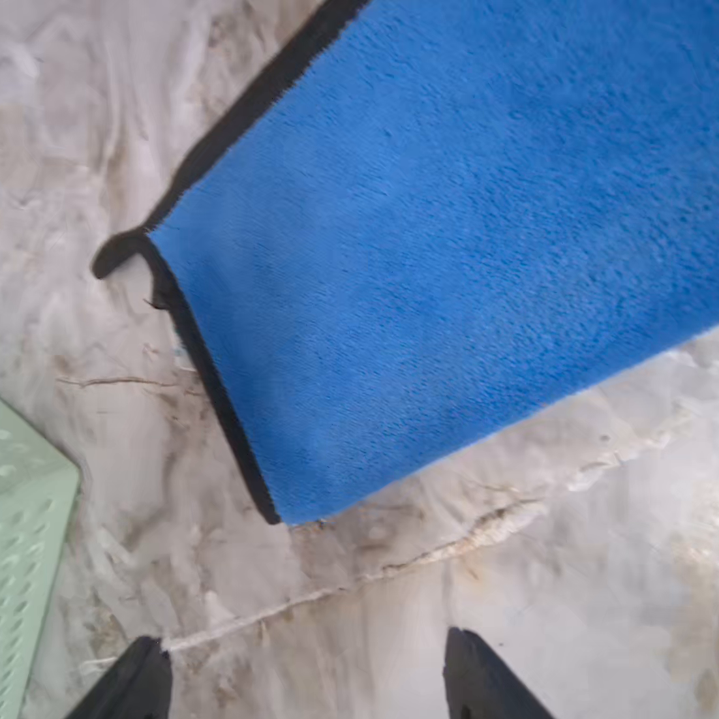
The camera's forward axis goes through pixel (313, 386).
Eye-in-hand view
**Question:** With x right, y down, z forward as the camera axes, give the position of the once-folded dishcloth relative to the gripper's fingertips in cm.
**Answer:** (6.7, -11.5, 4.3)

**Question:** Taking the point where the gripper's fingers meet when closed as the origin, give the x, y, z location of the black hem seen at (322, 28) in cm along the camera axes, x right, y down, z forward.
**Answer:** (0.5, -17.6, 6.1)

